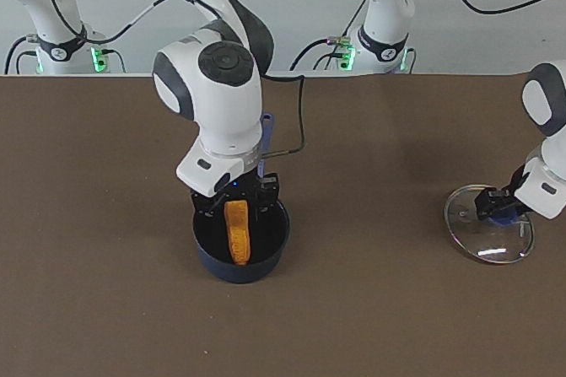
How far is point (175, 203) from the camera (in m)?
1.033
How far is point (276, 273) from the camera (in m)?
0.941
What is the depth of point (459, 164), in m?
1.099
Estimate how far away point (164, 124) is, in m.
1.155
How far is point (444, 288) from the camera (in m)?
0.934
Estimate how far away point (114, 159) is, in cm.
109.8
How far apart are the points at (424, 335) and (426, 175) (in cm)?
34.4
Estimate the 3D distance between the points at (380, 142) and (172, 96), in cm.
60.4
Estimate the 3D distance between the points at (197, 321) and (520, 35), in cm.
180.5
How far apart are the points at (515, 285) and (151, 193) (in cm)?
70.5
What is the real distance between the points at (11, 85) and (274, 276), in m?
0.764
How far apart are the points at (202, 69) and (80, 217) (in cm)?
51.1
